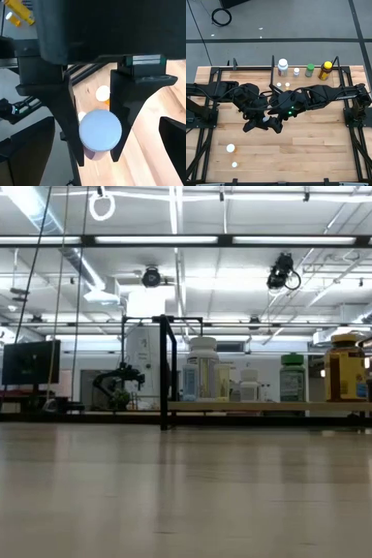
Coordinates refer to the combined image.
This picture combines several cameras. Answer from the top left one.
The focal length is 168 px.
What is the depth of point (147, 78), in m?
0.103
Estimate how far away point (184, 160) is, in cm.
8.2
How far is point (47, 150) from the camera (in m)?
0.093
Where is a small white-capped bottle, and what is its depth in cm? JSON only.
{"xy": [99, 131], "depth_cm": 10.7}
